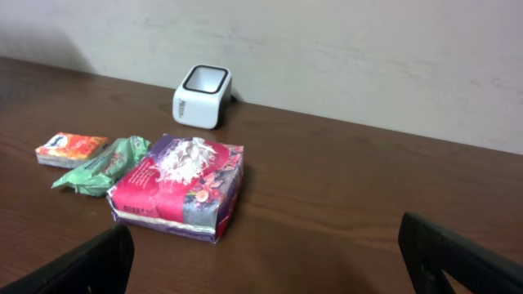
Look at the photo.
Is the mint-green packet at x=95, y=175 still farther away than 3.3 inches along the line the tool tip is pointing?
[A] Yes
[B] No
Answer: [A] Yes
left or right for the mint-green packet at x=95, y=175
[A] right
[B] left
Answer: [B] left
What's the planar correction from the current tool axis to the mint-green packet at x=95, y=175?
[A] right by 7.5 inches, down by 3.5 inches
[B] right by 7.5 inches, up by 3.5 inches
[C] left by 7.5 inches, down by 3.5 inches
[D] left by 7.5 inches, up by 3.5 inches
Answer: [C] left by 7.5 inches, down by 3.5 inches
